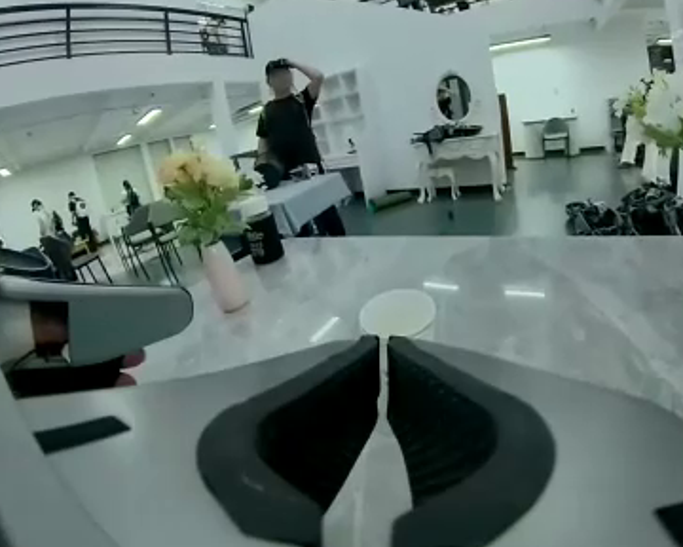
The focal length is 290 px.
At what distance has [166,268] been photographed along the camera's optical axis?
3.094m

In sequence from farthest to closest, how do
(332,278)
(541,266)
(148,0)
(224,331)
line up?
(148,0), (332,278), (224,331), (541,266)

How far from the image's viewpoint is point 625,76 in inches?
97.14

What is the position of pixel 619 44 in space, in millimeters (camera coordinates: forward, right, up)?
(2250, 4341, 3349)

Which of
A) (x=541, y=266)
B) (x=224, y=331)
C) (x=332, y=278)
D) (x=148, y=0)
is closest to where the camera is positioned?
(x=541, y=266)

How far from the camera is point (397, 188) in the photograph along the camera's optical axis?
143.84 inches

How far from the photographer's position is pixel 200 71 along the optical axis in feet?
11.576

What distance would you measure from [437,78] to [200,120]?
3978mm

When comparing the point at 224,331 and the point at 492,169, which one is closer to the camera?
the point at 224,331

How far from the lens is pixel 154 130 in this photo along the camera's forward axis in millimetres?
4116

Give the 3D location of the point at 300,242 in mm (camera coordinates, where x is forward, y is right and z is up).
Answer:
(809, -115, 85)

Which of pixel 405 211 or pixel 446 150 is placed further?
pixel 405 211

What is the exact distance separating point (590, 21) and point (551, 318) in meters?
5.654

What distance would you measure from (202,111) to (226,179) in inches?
197.83

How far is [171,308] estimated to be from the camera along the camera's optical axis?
6.12 inches

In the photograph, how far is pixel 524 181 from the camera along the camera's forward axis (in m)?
3.108

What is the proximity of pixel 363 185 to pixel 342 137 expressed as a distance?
2.579 feet

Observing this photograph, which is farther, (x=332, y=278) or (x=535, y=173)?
(x=535, y=173)

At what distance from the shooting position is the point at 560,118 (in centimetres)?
341.8

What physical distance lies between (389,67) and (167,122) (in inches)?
149.78

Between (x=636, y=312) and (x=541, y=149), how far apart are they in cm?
512.5

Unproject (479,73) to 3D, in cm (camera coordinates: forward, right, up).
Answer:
(251.5, 156.6, 226.5)

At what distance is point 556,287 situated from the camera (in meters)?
0.357
